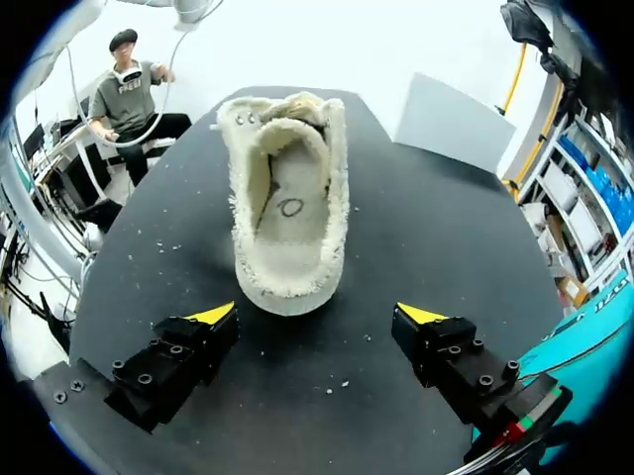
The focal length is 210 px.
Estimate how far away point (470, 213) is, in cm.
23.5
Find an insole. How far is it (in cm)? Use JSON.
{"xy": [291, 230], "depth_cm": 16.7}
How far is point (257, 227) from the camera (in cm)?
16.0
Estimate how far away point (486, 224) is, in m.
0.228
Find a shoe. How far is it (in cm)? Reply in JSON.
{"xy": [289, 202], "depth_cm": 18.4}
